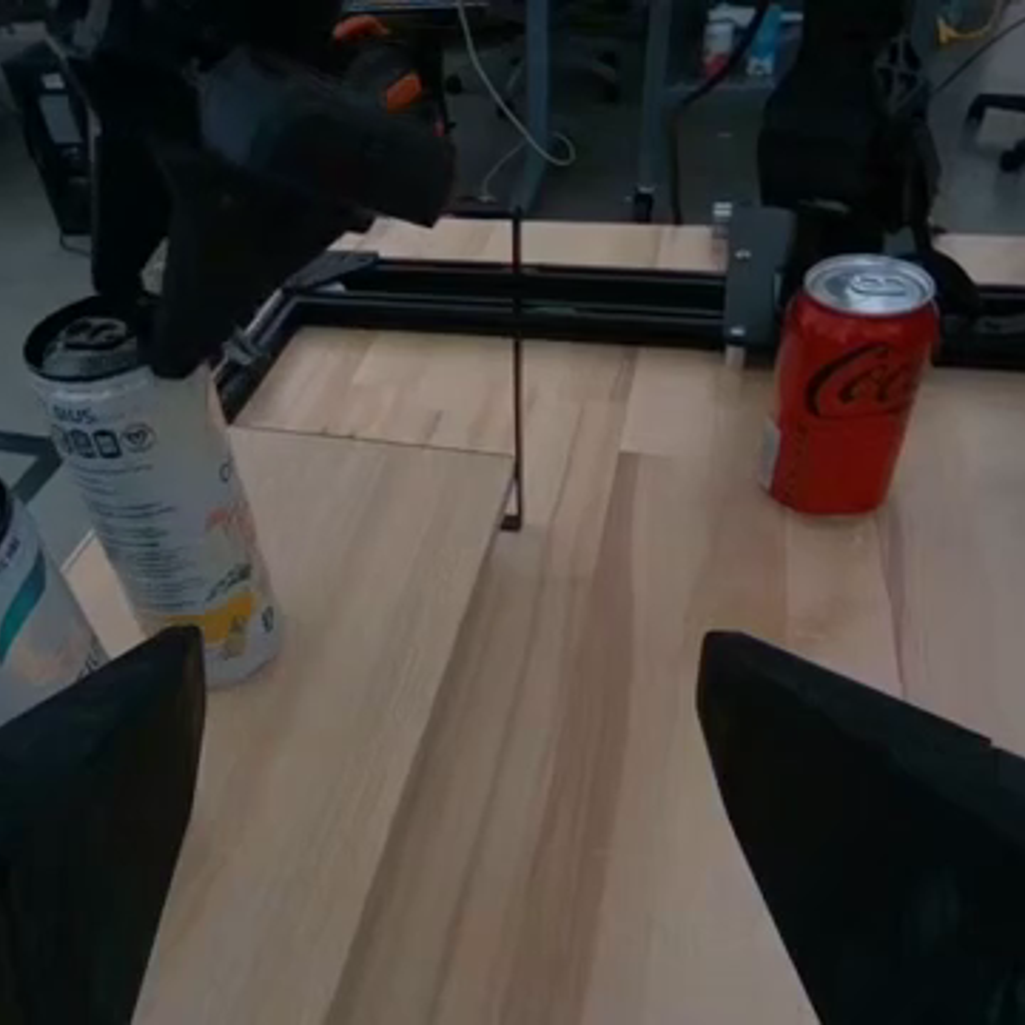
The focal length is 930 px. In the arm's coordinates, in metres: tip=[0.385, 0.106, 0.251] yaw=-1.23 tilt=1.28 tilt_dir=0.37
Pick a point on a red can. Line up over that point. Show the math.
Red can: pixel (858, 337)
Going straight down, the gripper lands: below the image
Error right in the image ≈ 0.184 m
Error up in the image ≈ 0.300 m
Image right, in the arm's axes = (cos(yaw), sin(yaw)) = (cos(-1.23), sin(-1.23)) = (0.334, -0.942)
Image up, in the arm's axes = (-sin(yaw), cos(yaw)) = (0.942, 0.334)
Move = error right · image right + error up · image up = 0.184 · (0.334, -0.942) + 0.300 · (0.942, 0.334) = (0.344, -0.073) m
Goal = tip + move = (0.385, 0.106) + (0.344, -0.073) = (0.729, 0.033) m
Length of the move = √(0.344² + (-0.073)²) = 0.352 m
Already lined up (within 0.02 m)? 0.352 ≥ 0.02, so no
